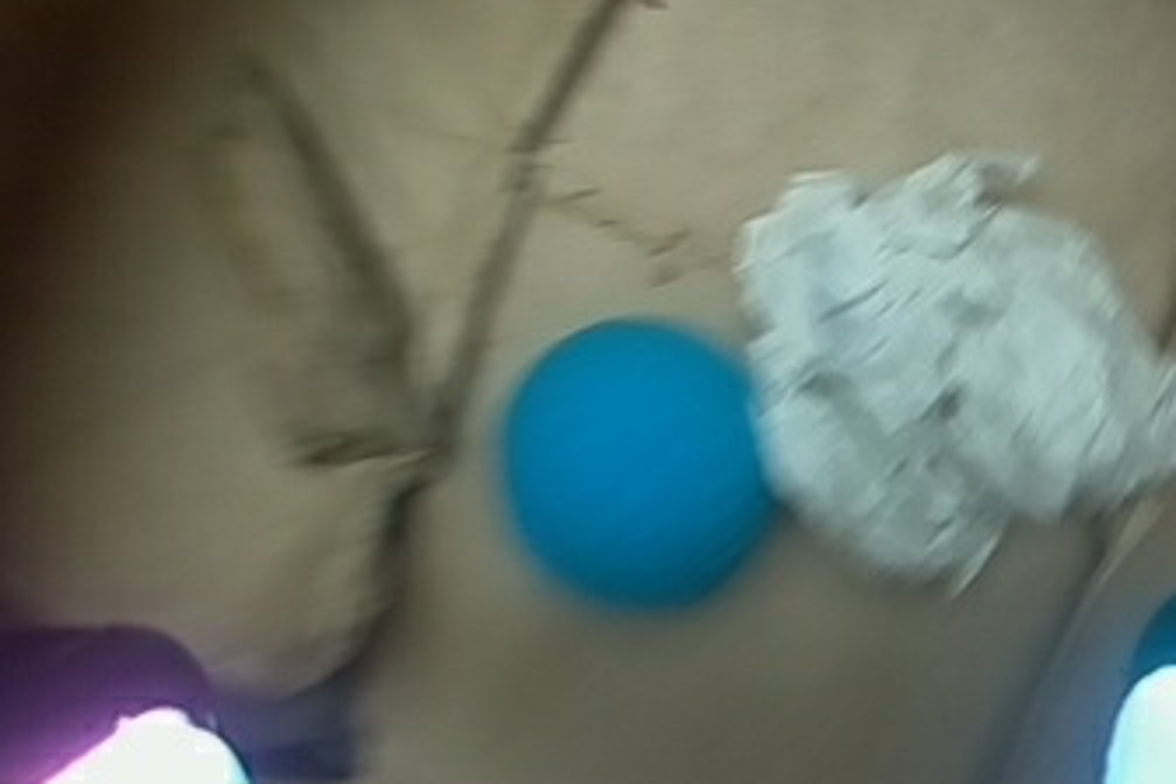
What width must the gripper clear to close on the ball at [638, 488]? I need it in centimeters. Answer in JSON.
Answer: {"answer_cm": 3.5}
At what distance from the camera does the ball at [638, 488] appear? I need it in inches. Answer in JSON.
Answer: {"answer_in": 6.0}
